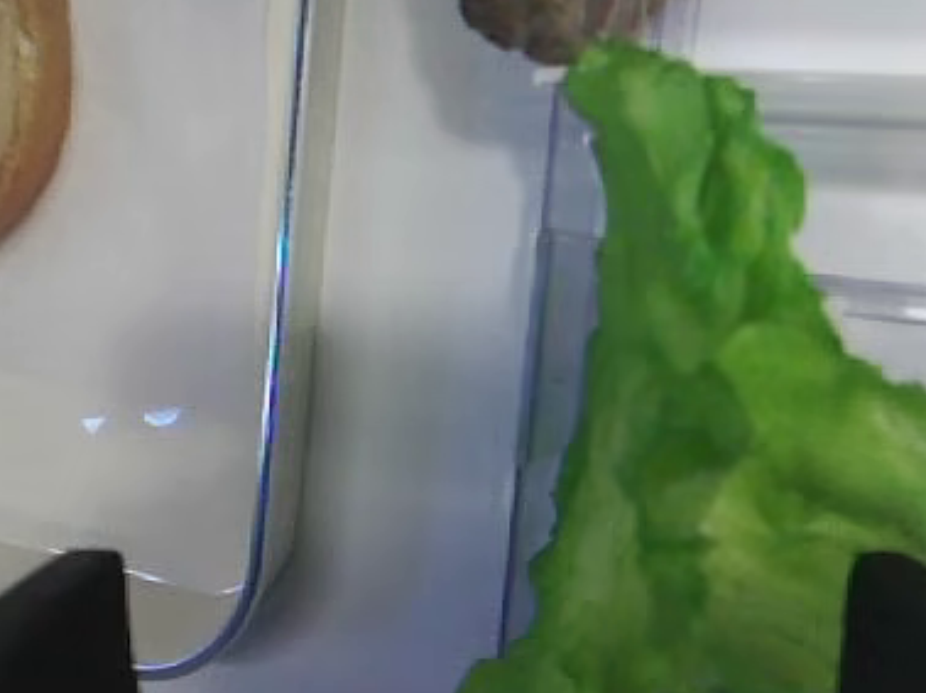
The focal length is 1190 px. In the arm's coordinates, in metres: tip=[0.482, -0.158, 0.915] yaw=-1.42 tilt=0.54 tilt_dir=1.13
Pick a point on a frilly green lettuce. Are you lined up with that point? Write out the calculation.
Frilly green lettuce: pixel (711, 454)
Going straight down, the gripper lands at: (587, 557)
Error right in the image ~ 0.015 m
Error up in the image ~ 0.015 m
Image right, in the arm's axes = (cos(yaw), sin(yaw)) = (cos(-1.42), sin(-1.42)) = (0.150, -0.989)
Image up, in the arm's axes = (-sin(yaw), cos(yaw)) = (0.989, 0.150)
Move = error right * image right + error up * image up = 0.015 * (0.150, -0.989) + 0.015 * (0.989, 0.150) = (0.017, -0.013) m
New position = tip + move = (0.482, -0.158) + (0.017, -0.013) = (0.499, -0.171) m
Distance to move = sqrt(0.017**2 + (-0.013)**2) = 0.021 m
Lined up (within 0.02 m)? 0.021 >= 0.02, so no
